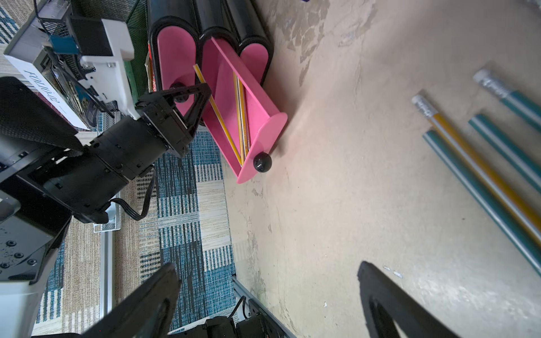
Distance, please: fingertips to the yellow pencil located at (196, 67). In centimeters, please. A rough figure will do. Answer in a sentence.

I estimate 30 cm.

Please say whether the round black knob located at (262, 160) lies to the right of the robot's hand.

no

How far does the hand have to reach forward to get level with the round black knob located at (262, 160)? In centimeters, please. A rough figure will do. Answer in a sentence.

It's 21 cm.

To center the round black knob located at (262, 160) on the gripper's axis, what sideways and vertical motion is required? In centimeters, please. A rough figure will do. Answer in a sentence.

Shift 1 cm left and 4 cm down.

